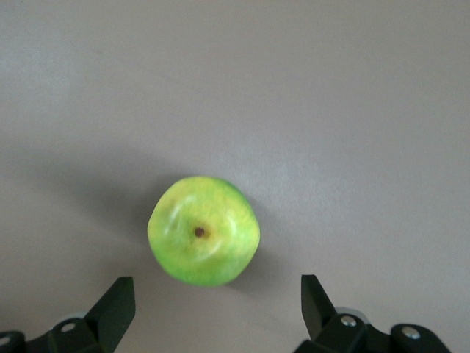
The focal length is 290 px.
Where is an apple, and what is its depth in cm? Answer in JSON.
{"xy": [203, 229], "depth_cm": 17.7}
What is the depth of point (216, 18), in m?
0.252
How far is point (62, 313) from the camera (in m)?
0.237
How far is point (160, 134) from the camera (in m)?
0.246
